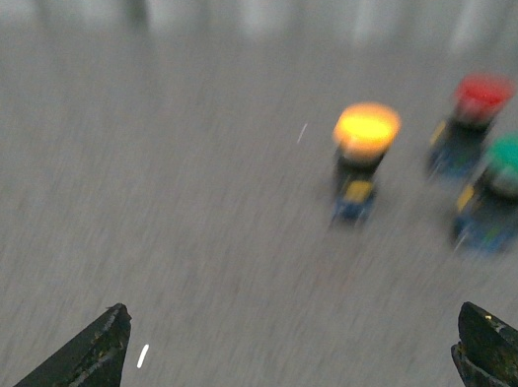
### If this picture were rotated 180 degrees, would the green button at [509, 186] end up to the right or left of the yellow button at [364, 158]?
Left.

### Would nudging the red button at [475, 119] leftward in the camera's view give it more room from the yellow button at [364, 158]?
No.

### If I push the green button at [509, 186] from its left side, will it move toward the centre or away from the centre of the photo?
Away from the centre.

